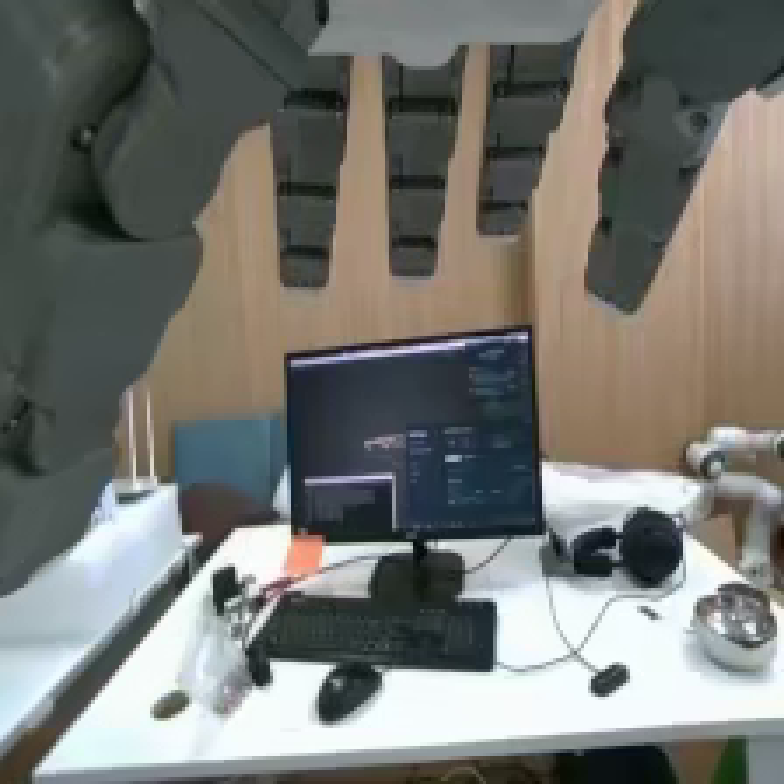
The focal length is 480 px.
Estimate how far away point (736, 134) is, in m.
2.488
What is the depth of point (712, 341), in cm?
251.7
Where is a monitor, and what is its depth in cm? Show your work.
Pixel: (418, 442)
Endpoints: (292, 467), (536, 450)
Size in pixels = √((536 - 292)² + (467 - 450)²) = 245 px
Actual size ≈ 52.8 cm
Distance from the camera = focal length · actual size / size in pixels = 480 · 52.8 / 245 = 103.4 cm
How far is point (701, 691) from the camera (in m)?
0.697
